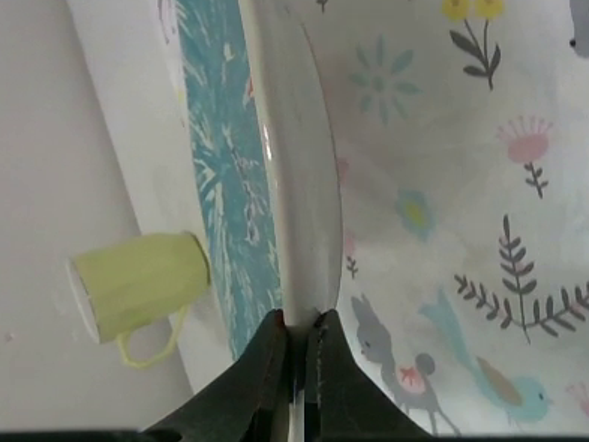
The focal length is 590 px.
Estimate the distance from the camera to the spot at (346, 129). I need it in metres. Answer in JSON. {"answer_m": 0.290}
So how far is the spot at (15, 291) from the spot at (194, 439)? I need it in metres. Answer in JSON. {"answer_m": 0.711}
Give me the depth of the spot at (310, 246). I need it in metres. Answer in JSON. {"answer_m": 0.130}
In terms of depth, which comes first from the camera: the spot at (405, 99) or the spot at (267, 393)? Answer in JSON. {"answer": "spot at (267, 393)"}
